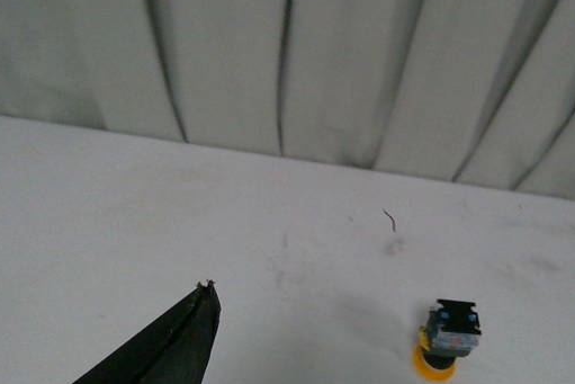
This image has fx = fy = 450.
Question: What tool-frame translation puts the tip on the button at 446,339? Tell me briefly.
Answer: 62 mm to the right, 197 mm down and 164 mm forward from the fingertips.

